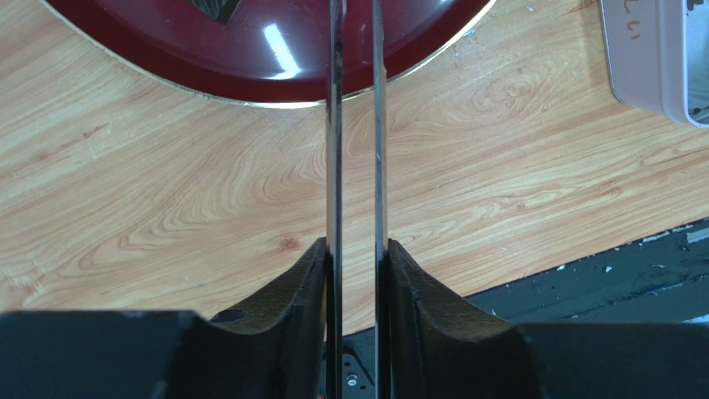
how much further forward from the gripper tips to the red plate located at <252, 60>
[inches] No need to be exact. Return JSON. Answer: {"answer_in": 5}
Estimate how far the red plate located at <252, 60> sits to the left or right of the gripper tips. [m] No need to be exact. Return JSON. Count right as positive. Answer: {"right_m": -0.07}
